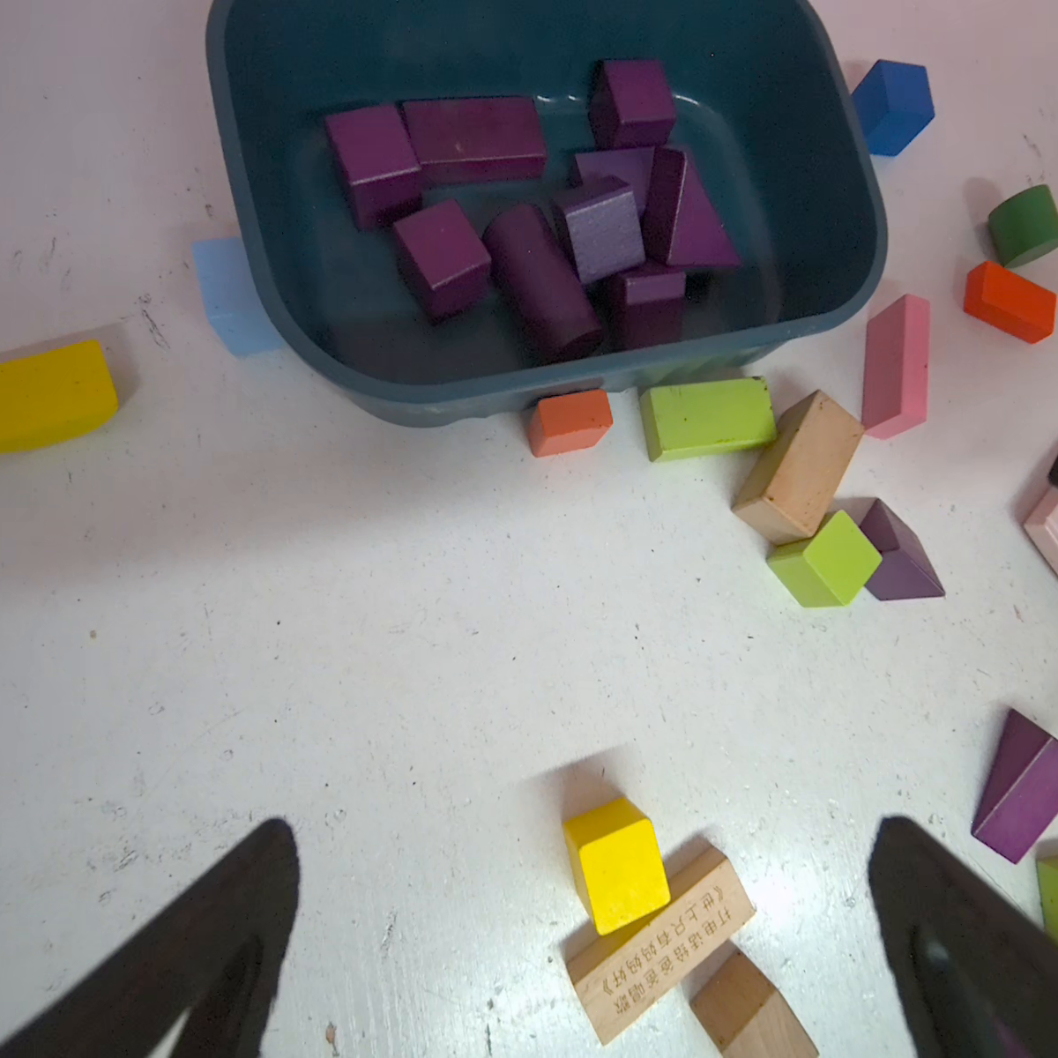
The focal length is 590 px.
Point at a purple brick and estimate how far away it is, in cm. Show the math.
Pixel: (377, 167)
Edges: (341, 176), (412, 151)
Apparent span = sqrt((412 - 341)**2 + (176 - 151)**2) = 75 px
Actual span ~ 2.9 cm
Depth = focal length * actual span / apparent span = 590 * 2.9 / 75 = 22.8 cm
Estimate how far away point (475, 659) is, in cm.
24.0
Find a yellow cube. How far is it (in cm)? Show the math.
Pixel: (612, 853)
Edges: (576, 882), (658, 847)
Apparent span = sqrt((658 - 576)**2 + (882 - 847)**2) = 89 px
Actual span ~ 3.2 cm
Depth = focal length * actual span / apparent span = 590 * 3.2 / 89 = 21.2 cm
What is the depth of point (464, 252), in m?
0.23
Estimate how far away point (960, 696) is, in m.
0.29
